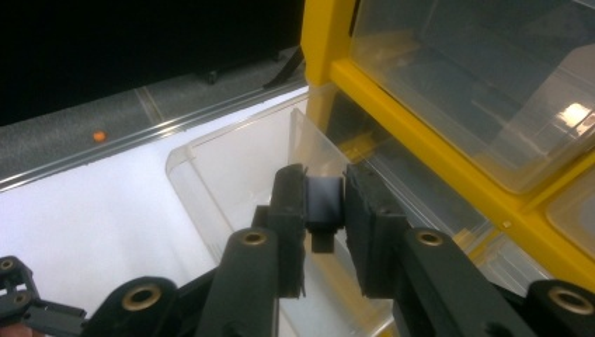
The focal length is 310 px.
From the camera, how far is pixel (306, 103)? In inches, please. I'd say 7.3 inches.
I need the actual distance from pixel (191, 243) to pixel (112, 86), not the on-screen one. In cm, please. About 119.8 centimetres, straight-line.
